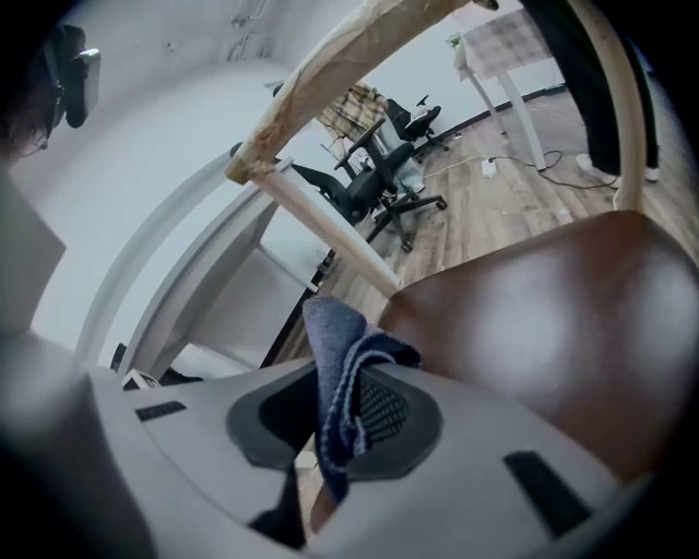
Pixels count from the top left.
Which is farther away in this picture, the spot at (276, 346) or the cloth at (336, 367)? Tell me briefly.
The spot at (276, 346) is further away.
Which is farther away in this picture, the spot at (494, 252) or the spot at (304, 141)? Tell me briefly.
The spot at (304, 141) is further away.
Which is farther away in this picture, the spot at (384, 219) or the spot at (428, 286)? Tell me briefly.
The spot at (384, 219) is further away.
Which is farther away in this picture, the spot at (280, 219) or the spot at (238, 352)? Tell me briefly.
The spot at (280, 219) is further away.
how far the spot at (238, 352) from the cloth at (336, 367)
Answer in mm. Tell me briefly.
Roughly 1426mm in a straight line.
In the actual world, the spot at (304, 141) is how far from the spot at (280, 219), in mm? Tell me briefly.
Straight line: 1152mm.
Estimate, in the real 3D scene, the distance from the spot at (494, 252) to the spot at (384, 219). Answer in mm. Tell me briefly.
Around 1081mm, point to point.
